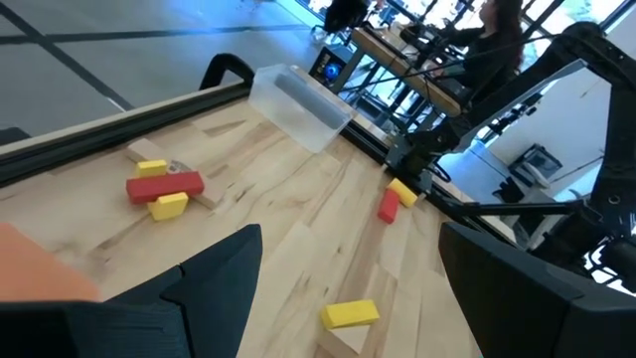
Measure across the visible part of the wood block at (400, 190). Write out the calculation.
Physical size ≈ 6.4 cm
Opposite edges: (391, 181), (414, 204)
Apparent size = sqrt((414 - 391)^2 + (204 - 181)^2) = 33 px
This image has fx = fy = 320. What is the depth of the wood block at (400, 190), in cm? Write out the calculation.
Depth = focal length * physical size / apparent size = 320 * 6.4 / 33 = 62.1 cm
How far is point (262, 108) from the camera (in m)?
0.613
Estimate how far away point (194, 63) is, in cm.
238.7
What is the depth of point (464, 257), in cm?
9.1
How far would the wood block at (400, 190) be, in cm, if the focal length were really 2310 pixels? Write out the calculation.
Depth = focal length * physical size / apparent size = 2310 * 6.4 / 33 = 448.0 cm
